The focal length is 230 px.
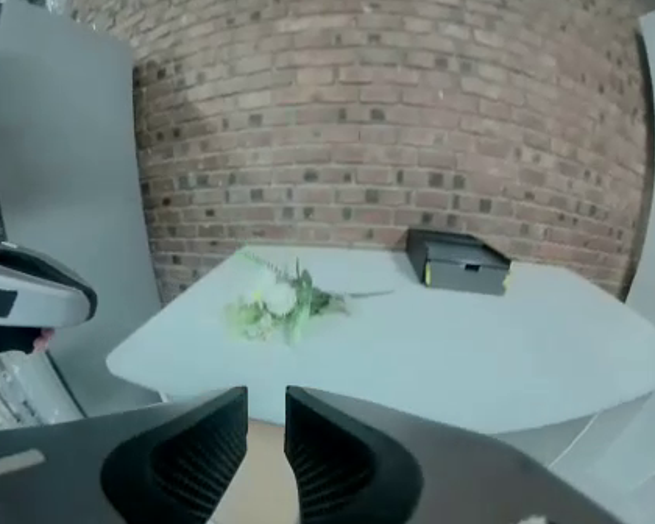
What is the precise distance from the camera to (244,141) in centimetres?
67.5

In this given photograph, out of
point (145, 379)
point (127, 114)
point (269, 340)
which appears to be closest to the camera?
point (145, 379)

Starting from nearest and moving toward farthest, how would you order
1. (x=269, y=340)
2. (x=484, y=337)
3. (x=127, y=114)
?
1. (x=269, y=340)
2. (x=484, y=337)
3. (x=127, y=114)

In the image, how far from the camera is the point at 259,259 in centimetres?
65.6

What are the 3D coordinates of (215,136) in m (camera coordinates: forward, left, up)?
(0.667, 0.346, 0.422)

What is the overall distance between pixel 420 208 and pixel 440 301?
0.36 meters

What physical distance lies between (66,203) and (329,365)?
749mm

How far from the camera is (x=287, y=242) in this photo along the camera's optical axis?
30.80 inches

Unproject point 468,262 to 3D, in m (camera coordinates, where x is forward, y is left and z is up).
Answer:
(0.500, -0.307, 0.001)

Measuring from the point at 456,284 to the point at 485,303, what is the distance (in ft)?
0.24

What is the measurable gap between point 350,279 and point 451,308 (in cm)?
22.2

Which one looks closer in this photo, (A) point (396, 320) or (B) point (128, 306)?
(A) point (396, 320)

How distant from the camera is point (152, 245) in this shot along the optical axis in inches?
31.54

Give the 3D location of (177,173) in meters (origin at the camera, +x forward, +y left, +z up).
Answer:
(0.706, 0.522, 0.329)

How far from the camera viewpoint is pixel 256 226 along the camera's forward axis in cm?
76.7

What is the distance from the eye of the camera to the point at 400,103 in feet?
2.08

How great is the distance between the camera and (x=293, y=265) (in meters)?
0.63

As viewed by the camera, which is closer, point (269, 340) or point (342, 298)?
point (269, 340)

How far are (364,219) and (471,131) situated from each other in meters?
0.43

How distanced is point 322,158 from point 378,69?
316 mm

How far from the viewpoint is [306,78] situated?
0.61 m

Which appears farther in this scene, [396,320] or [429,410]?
[396,320]

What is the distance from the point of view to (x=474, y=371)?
290mm
